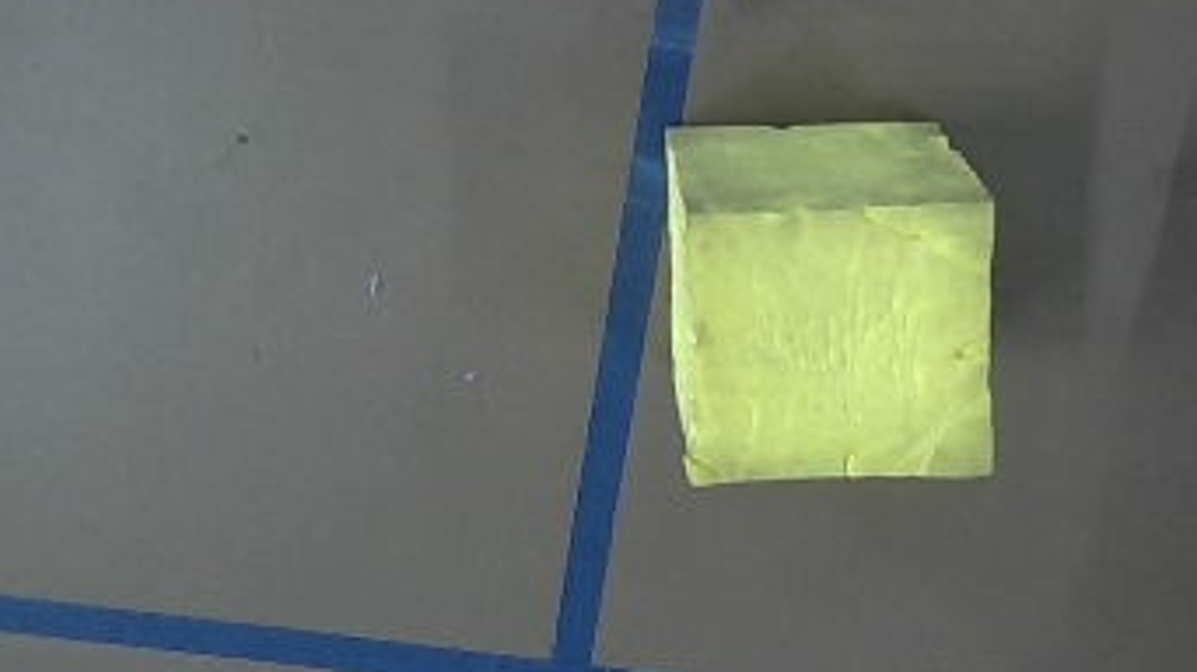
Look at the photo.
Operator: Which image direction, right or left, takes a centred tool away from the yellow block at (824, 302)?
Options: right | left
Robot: left
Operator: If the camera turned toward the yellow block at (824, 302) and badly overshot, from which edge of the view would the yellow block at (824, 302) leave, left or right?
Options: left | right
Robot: left
